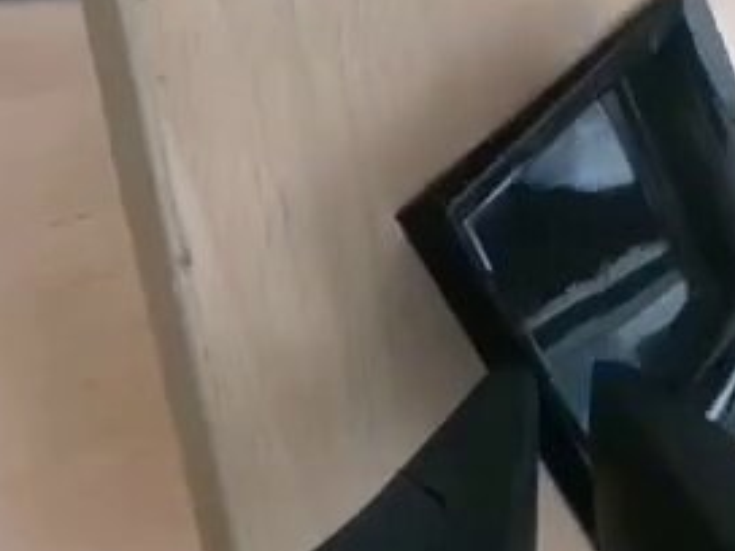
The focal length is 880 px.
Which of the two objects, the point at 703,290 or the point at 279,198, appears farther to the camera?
the point at 703,290

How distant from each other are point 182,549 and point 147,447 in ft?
0.108

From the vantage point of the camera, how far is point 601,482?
3.62 inches

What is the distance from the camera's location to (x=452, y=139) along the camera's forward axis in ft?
0.411

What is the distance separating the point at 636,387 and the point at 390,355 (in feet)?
0.129

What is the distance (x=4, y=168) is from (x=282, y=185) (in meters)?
0.146

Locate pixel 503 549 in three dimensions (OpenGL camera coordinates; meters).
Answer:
(0.010, -0.019, -0.062)

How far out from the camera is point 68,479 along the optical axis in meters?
0.245

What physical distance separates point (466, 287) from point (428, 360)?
0.015 metres

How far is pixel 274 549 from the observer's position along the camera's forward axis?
0.113 metres

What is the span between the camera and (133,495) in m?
0.255

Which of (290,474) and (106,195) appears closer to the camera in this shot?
(290,474)

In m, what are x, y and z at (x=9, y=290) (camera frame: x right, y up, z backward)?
(-0.090, -0.004, -0.234)

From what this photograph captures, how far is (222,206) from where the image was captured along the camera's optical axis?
4.24 inches

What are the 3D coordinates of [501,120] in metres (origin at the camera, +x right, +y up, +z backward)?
(0.020, 0.023, -0.130)

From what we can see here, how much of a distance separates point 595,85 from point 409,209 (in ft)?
0.109

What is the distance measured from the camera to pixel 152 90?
0.103m

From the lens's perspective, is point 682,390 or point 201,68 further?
point 682,390

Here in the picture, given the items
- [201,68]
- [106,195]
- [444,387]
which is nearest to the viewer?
[201,68]

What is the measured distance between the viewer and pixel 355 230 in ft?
0.385

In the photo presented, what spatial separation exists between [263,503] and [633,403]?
50 mm

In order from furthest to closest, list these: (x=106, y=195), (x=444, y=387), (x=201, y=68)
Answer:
(x=106, y=195), (x=444, y=387), (x=201, y=68)

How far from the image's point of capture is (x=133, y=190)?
0.108 metres
